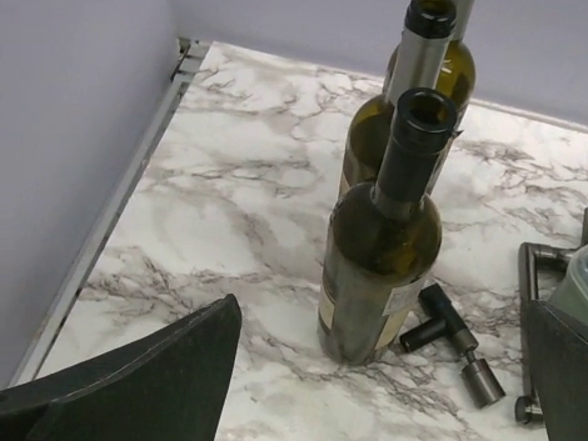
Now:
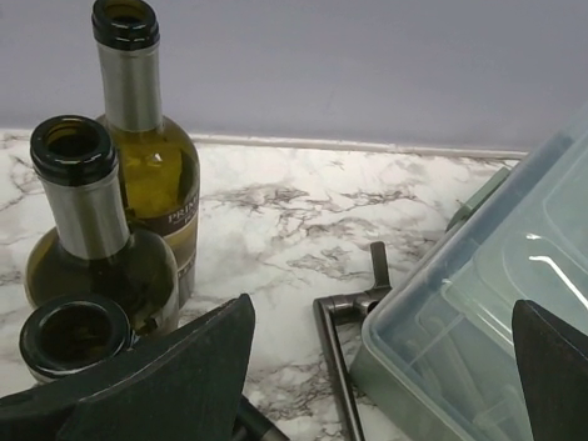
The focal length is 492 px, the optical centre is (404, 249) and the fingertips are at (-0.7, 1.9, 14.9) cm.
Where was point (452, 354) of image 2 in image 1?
out of view
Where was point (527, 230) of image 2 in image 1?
out of view
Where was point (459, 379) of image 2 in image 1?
out of view
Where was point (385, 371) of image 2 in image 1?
[584, 302]
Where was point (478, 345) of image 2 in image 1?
out of view
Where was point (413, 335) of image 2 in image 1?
out of view
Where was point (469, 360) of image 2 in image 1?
out of view
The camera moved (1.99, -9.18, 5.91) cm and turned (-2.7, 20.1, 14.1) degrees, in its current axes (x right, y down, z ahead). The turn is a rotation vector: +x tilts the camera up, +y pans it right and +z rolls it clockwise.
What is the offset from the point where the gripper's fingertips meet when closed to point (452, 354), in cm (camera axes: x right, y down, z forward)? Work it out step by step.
Same point in image 1: out of view, so can't triangulate
Estimated depth: about 35.1 cm
Right of the camera = (x - centre x) * depth / focal length = (452 - 404) * 35.1 / 492 = 3.4 cm
Down from the camera = (y - centre y) * depth / focal length = (354 - 249) * 35.1 / 492 = 7.5 cm
From the fingertips = (right, down, depth) - fingertips = (3.4, 7.5, 35.1) - (-0.7, 1.9, 14.9) = (4.1, 5.6, 20.2) cm
Between the fingers? no
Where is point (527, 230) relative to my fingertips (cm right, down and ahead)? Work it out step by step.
Same point in image 1: out of view, so can't triangulate
Estimated depth: about 37.2 cm
Right of the camera = (x - centre x) * depth / focal length = (527 - 404) * 37.2 / 492 = 9.3 cm
Down from the camera = (y - centre y) * depth / focal length = (230 - 249) * 37.2 / 492 = -1.4 cm
From the fingertips = (right, down, depth) - fingertips = (9.3, -1.4, 37.2) - (-0.7, 1.9, 14.9) = (10.0, -3.3, 22.3) cm
Between the fingers? no
